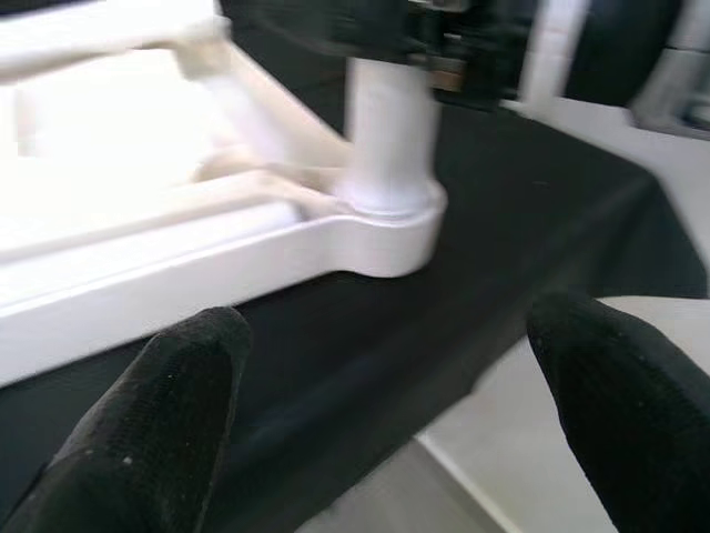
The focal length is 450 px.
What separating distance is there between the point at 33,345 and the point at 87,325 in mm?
20

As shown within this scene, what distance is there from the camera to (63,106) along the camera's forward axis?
0.343 meters

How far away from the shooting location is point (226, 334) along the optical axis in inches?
3.42

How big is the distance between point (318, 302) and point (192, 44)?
0.293 meters

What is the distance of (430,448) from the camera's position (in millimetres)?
823

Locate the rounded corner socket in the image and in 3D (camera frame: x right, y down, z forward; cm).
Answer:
(388, 222), at (1.4, -2.2, 21.6)

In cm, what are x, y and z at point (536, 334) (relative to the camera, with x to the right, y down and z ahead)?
(3.8, 1.4, 9.7)

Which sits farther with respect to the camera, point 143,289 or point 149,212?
point 149,212

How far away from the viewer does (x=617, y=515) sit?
0.233 feet

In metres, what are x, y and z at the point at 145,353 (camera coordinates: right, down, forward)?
(-0.035, 0.014, 0.074)

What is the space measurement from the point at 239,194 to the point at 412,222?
0.095 m

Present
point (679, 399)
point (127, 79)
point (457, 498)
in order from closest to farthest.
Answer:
1. point (679, 399)
2. point (127, 79)
3. point (457, 498)

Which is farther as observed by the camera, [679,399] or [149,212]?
[149,212]

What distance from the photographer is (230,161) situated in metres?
0.265

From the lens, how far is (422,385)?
0.723 ft

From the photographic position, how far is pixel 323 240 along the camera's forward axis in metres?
0.229

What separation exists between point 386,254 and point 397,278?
23 millimetres

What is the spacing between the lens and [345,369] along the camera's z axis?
207 mm
